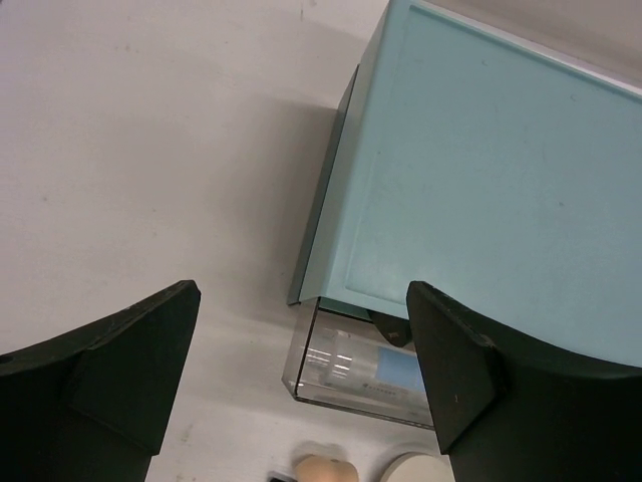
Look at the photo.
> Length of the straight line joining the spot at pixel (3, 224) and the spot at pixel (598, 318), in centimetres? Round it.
50 centimetres or so.
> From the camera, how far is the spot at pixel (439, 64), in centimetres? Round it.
29 centimetres or so.
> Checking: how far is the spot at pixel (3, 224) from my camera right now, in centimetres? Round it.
The depth is 35 centimetres.
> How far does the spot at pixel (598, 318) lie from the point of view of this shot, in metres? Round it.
Roughly 0.28 metres.
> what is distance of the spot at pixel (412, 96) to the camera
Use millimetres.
Looks like 280 millimetres.
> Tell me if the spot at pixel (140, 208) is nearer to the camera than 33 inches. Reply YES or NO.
YES
